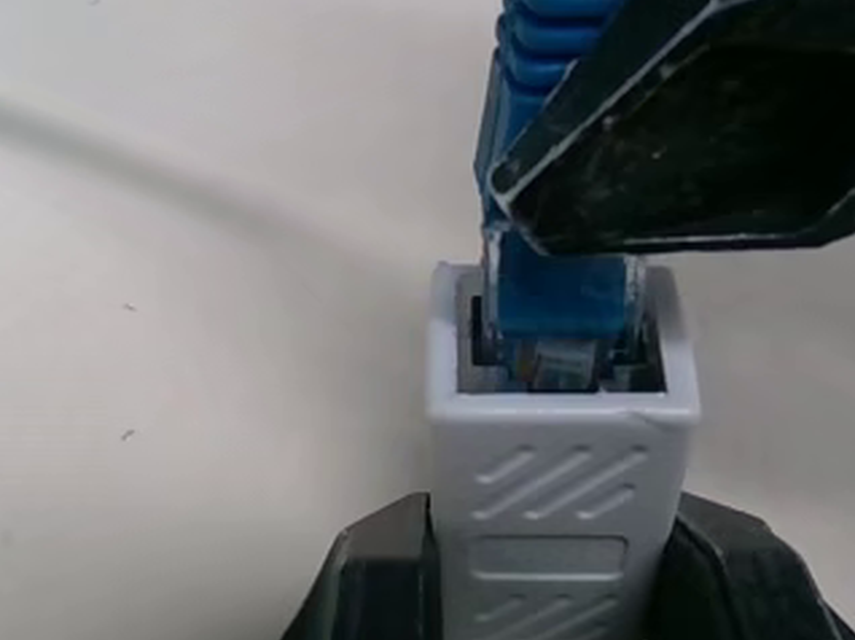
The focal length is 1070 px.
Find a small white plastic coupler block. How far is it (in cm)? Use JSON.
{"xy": [555, 488], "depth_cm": 8.2}
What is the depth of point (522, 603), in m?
0.092
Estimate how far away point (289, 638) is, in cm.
7.6
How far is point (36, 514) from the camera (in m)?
0.109
